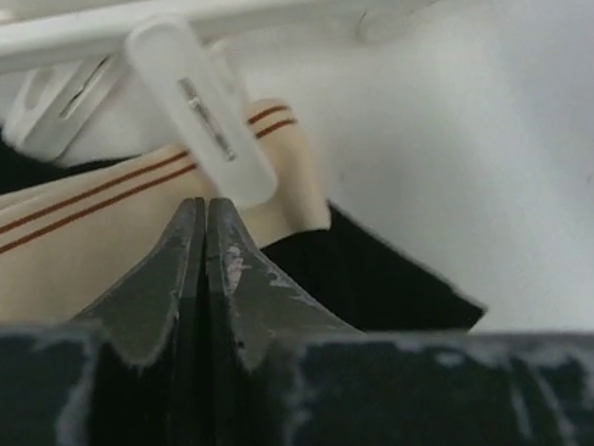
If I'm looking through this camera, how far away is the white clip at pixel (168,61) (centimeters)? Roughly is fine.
13 cm
